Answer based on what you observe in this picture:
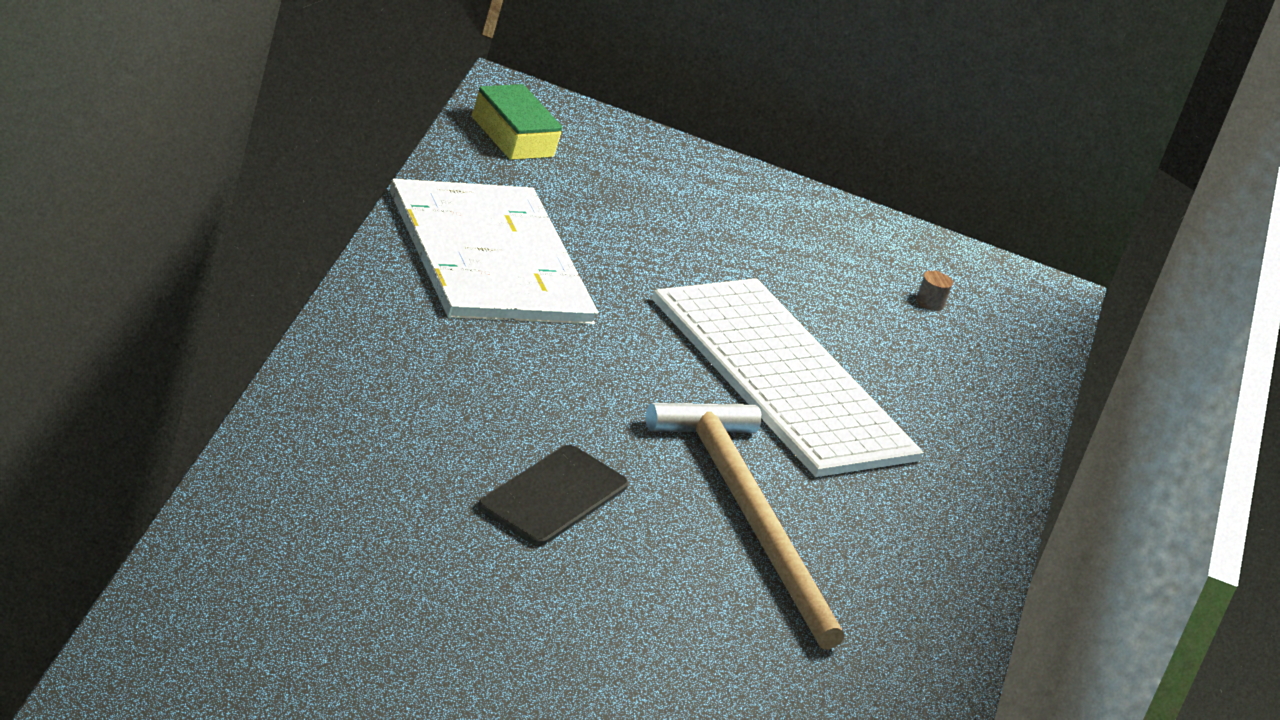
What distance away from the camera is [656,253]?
345.8 centimetres

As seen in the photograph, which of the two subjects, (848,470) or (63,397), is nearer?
(848,470)

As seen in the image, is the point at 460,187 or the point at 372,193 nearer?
the point at 460,187

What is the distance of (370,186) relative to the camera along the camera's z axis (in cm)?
522.9

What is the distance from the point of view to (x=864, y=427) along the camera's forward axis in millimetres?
3255

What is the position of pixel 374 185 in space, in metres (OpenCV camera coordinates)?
(-0.415, -0.273, 5.235)

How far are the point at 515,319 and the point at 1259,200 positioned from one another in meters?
0.79

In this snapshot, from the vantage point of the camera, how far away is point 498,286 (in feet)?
10.81

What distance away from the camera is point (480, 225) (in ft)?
11.09

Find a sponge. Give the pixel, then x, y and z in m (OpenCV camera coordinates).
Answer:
[516, 121], at (-0.130, -0.251, 3.529)

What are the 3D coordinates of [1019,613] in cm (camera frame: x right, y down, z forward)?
(35.1, 23.4, 309.2)

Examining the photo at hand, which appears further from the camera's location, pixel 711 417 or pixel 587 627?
pixel 711 417

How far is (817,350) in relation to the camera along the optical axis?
335.1 centimetres

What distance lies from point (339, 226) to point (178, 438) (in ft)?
2.19

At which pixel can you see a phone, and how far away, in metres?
(553,494), 3.033 metres

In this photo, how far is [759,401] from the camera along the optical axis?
324.9 cm

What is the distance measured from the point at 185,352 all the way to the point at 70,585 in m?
0.32

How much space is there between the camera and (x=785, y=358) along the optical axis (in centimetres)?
332.1

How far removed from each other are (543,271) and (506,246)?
0.164 ft
